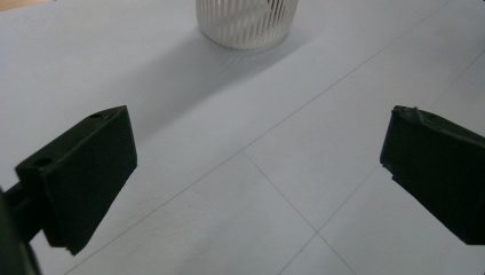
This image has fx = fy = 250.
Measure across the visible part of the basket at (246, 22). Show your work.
Real span ≈ 11.2 cm
Edges: (198, 25), (291, 25)
Apparent span = 291 - 198 = 93 px
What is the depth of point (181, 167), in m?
0.211
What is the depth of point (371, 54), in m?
0.327
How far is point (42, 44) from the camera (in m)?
0.263
